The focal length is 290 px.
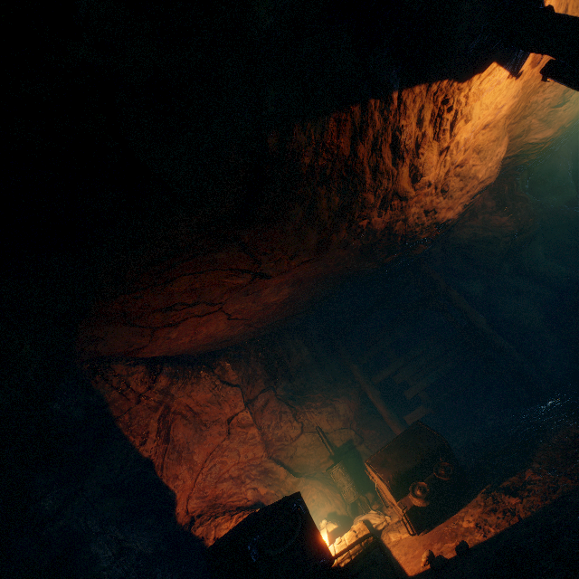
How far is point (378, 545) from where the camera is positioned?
12.0ft

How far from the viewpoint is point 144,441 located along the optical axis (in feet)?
19.6

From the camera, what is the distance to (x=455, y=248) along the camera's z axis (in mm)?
8953

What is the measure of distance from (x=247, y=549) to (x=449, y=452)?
4113 mm

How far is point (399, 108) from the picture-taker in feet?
12.5

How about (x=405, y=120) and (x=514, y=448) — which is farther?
(x=514, y=448)

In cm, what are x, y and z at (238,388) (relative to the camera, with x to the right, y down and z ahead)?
(-138, 268, 782)

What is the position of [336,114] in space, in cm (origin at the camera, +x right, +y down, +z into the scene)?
(52, -196, 324)

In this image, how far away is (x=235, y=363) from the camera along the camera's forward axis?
7926mm

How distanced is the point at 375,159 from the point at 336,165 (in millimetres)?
738

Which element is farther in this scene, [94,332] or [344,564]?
[94,332]

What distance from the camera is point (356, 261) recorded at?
6031mm

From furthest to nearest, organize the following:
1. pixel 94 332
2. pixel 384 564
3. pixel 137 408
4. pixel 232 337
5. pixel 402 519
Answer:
pixel 232 337 → pixel 137 408 → pixel 402 519 → pixel 94 332 → pixel 384 564

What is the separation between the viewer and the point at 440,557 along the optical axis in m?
3.96

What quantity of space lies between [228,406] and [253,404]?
110cm

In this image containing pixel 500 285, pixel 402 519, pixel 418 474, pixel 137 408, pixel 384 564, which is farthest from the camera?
pixel 500 285

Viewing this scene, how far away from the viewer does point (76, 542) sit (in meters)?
4.38

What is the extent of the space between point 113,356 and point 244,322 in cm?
282

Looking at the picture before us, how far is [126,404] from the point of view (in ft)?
18.0

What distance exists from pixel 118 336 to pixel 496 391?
30.8 ft

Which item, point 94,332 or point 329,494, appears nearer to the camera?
point 94,332

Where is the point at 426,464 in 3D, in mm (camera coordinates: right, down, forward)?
(2571, 3283, 5430)

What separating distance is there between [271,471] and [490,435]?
5.65 m
